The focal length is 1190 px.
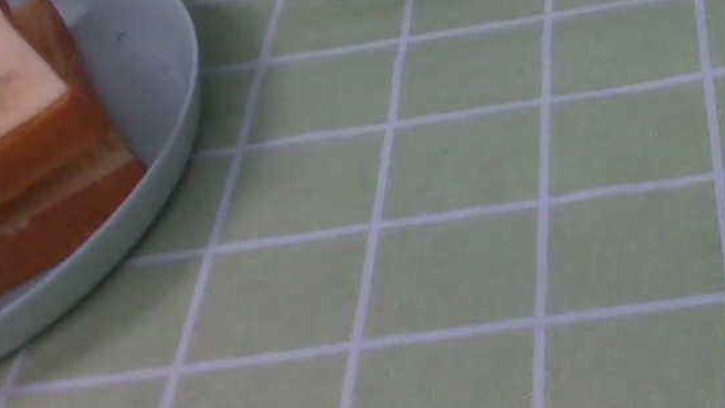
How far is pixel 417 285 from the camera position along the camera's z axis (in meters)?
0.34

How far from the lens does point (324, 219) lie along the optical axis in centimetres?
37.0

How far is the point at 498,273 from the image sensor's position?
1.098 feet

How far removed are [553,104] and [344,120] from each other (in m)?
0.07

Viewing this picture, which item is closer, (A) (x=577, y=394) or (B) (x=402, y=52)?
(A) (x=577, y=394)

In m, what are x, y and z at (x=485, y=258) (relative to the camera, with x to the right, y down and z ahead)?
(0.035, 0.016, 0.341)

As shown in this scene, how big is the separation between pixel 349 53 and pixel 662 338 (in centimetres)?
16.8

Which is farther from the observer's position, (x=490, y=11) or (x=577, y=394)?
(x=490, y=11)

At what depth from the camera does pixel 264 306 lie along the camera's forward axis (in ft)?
1.16

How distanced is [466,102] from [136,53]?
0.13 meters

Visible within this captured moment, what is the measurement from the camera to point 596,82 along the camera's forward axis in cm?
37.5

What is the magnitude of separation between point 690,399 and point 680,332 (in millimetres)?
20

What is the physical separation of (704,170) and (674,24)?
0.07 meters

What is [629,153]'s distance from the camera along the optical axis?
0.35m

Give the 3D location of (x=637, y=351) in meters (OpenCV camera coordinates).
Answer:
(0.070, 0.038, 0.303)

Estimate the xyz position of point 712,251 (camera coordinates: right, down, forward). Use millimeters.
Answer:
(94, 13, 316)

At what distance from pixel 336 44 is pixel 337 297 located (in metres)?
0.12

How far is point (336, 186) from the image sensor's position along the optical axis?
378 millimetres

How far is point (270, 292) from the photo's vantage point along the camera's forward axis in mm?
357

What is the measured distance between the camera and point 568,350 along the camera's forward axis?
31.1 centimetres
